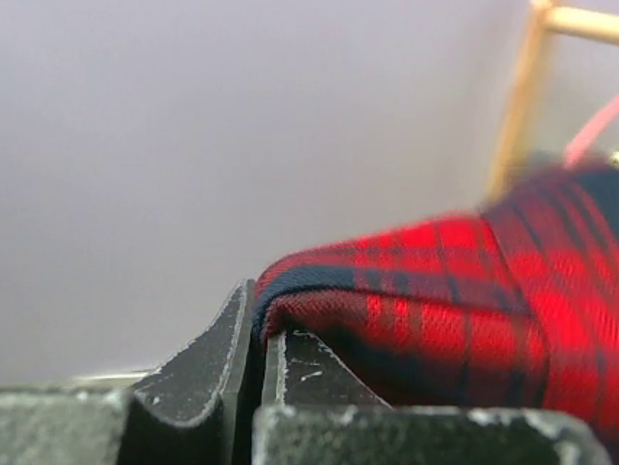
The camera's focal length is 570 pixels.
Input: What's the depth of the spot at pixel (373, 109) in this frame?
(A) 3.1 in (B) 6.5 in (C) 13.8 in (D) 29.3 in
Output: (D)
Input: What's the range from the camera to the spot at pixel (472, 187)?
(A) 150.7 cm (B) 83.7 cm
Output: (B)
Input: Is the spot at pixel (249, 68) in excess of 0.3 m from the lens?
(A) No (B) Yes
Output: (B)
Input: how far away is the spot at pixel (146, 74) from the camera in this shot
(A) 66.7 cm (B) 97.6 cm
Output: (A)
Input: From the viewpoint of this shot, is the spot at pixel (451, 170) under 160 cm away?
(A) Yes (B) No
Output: (A)
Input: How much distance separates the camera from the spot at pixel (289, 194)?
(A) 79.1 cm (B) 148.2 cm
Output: (A)
